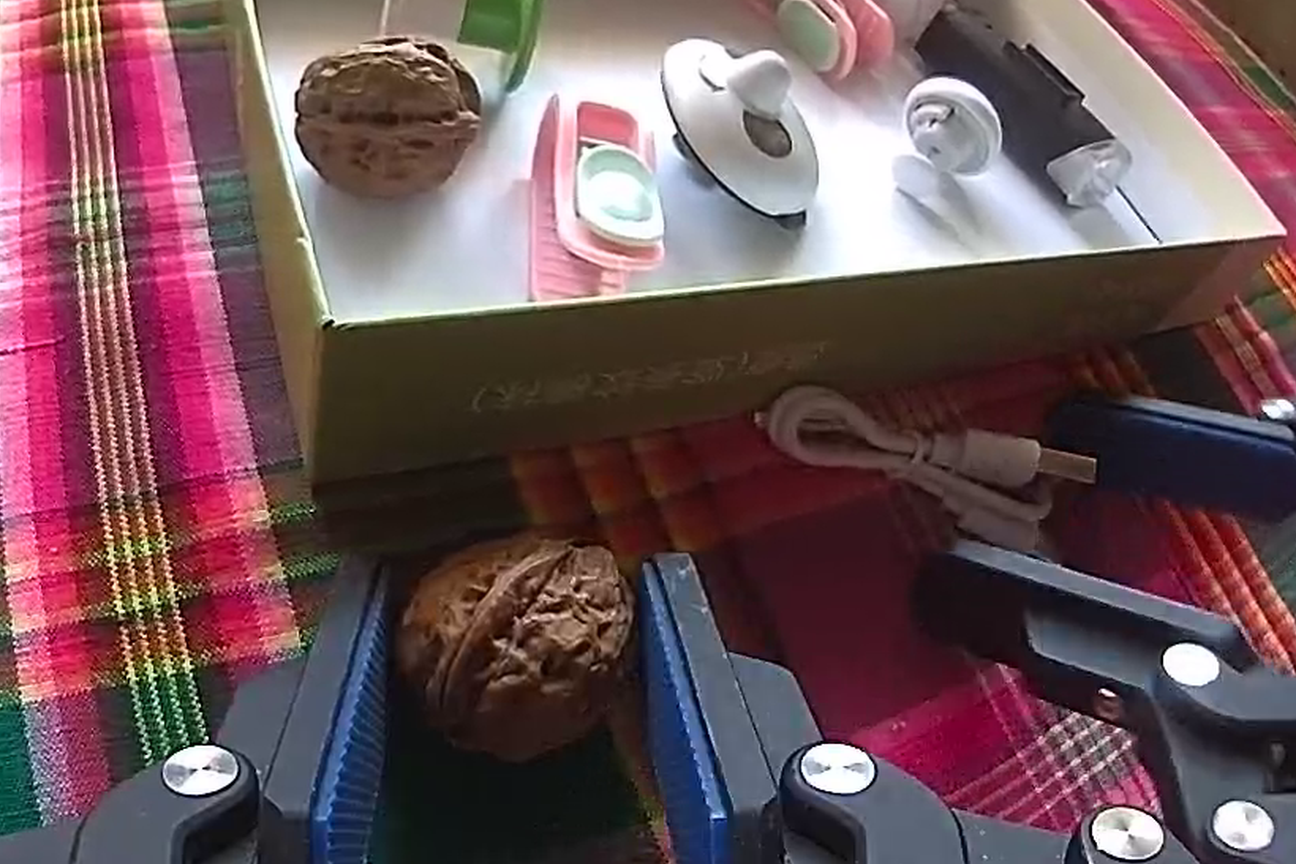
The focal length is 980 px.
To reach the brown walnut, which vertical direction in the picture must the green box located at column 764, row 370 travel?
down
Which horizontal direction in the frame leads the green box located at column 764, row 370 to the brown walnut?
left
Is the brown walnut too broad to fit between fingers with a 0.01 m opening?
yes
